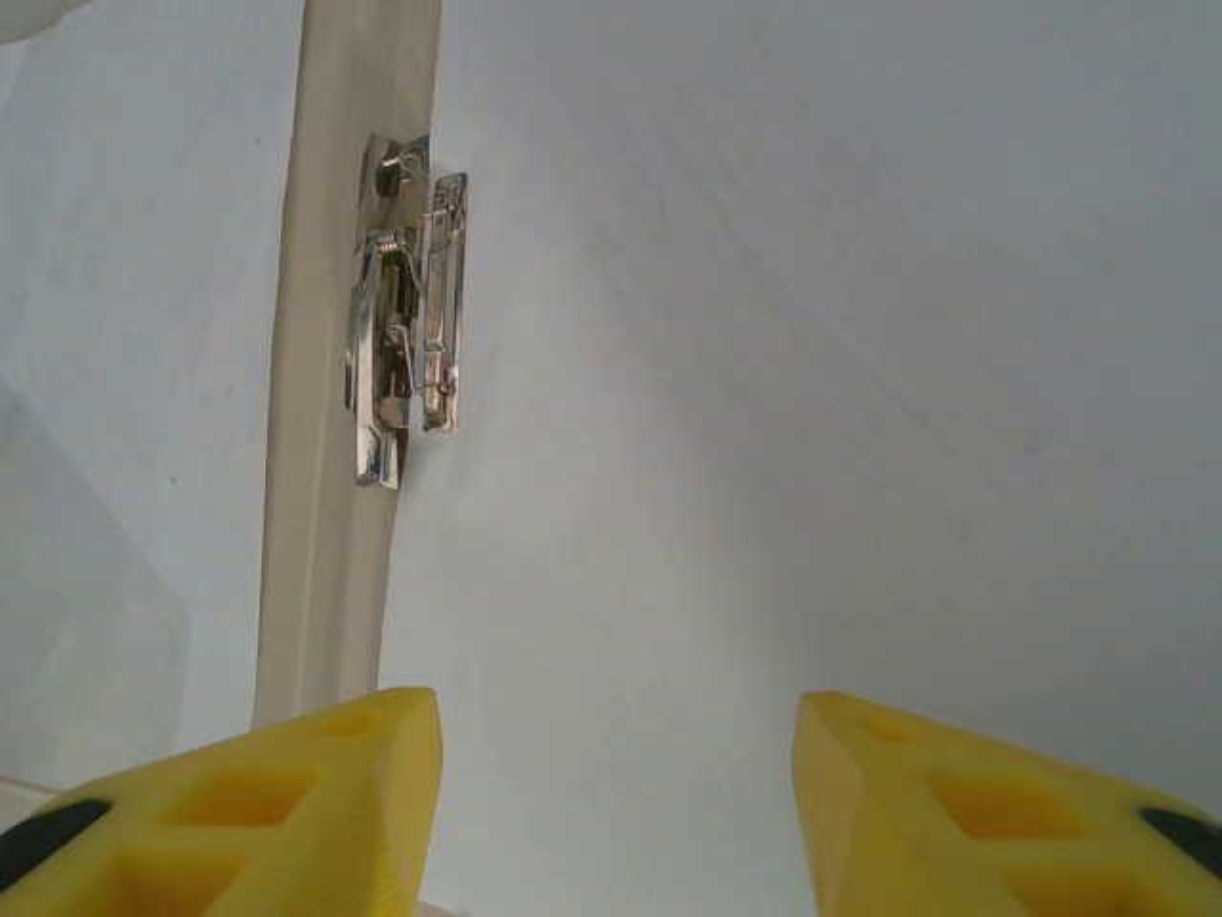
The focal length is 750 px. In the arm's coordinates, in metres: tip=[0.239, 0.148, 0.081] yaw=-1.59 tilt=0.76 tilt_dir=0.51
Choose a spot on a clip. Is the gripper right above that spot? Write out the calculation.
Clip: at (407, 306)
Spot straight below the gripper: (757, 673)
Offset right in the image ≈ -0.094 m
Offset up in the image ≈ 0.093 m
Image right, in the arm's axes = (cos(yaw), sin(yaw)) = (cos(-1.59), sin(-1.59)) = (-0.019, -1.000)
Image up, in the arm's axes = (-sin(yaw), cos(yaw)) = (1.000, -0.019)
Move = offset right · image right + offset up · image up = -0.094 · (-0.019, -1.000) + 0.093 · (1.000, -0.019) = (0.095, 0.092) m
New position = tip + move = (0.239, 0.148) + (0.095, 0.092) = (0.334, 0.240) m
Length of the move = √(0.095² + 0.092²) = 0.132 m
Lined up (within 0.02 m)? 0.132 ≥ 0.02, so no
